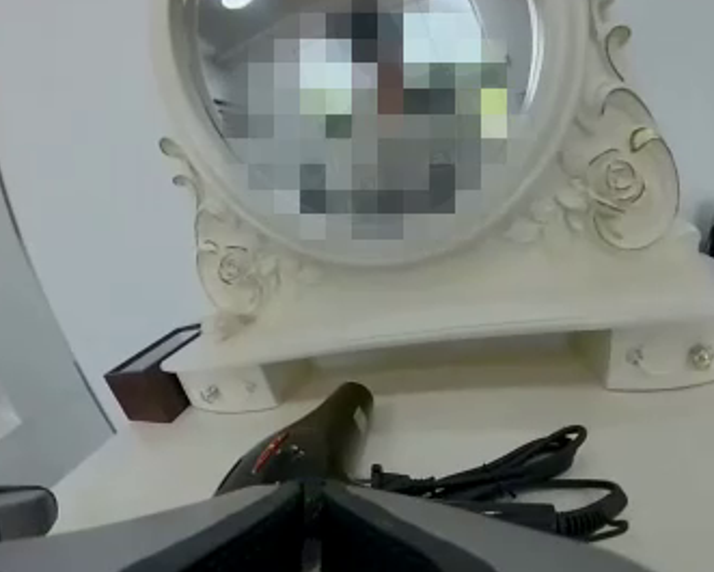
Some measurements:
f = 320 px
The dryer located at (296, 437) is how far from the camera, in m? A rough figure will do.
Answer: 0.21
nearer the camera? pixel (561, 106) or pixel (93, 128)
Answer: pixel (561, 106)
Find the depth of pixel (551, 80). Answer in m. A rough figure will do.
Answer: 0.30
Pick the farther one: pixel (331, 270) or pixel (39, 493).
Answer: pixel (331, 270)
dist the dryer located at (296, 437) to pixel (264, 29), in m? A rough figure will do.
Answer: 0.50
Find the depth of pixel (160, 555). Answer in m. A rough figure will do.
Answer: 0.05
